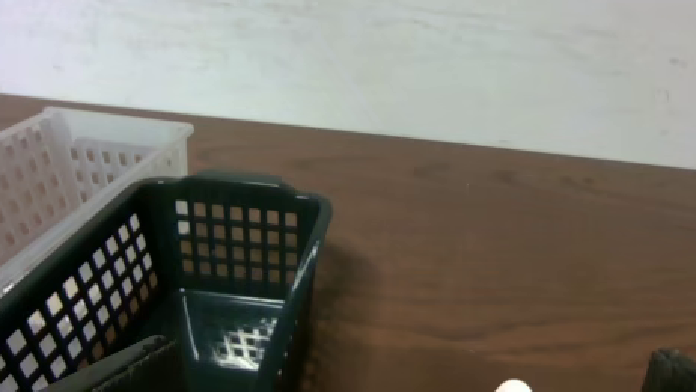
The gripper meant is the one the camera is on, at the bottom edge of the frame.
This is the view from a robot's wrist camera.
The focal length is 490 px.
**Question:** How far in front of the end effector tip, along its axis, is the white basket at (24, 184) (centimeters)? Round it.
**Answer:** 25 cm

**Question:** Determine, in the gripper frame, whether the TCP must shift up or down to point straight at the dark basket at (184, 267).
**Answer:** down

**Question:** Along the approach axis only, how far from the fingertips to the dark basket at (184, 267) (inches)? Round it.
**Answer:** 9 in

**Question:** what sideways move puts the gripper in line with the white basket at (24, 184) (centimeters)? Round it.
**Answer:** 28 cm to the left

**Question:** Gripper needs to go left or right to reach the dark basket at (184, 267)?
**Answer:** left

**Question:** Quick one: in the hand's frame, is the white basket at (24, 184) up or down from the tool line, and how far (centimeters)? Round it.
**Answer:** 6 cm down

